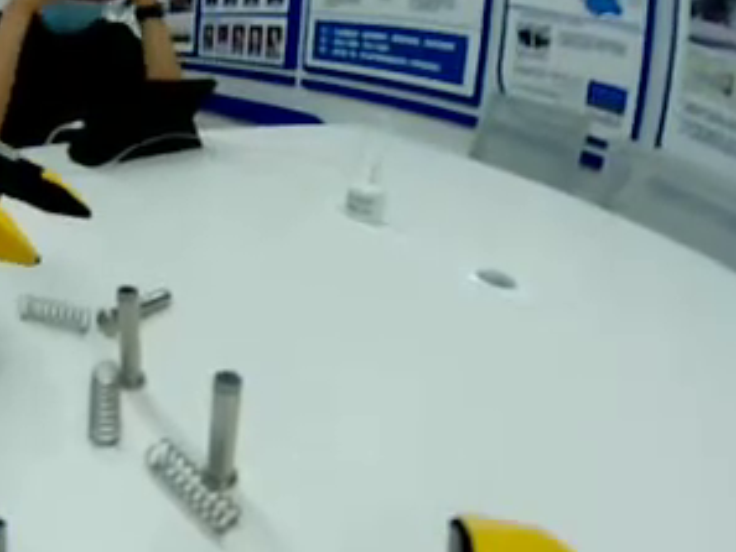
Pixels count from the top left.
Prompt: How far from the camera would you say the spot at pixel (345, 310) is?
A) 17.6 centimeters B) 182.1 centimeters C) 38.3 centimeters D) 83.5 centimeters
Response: C)

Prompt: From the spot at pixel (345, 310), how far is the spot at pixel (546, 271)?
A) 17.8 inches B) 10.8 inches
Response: B)

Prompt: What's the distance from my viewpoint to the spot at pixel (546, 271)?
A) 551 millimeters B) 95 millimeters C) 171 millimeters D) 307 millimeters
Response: A)

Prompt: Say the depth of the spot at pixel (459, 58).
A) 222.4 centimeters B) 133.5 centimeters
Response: A)

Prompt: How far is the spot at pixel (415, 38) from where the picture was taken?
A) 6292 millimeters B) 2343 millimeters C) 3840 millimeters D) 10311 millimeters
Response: B)

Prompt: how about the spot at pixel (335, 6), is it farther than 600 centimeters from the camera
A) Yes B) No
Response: B)

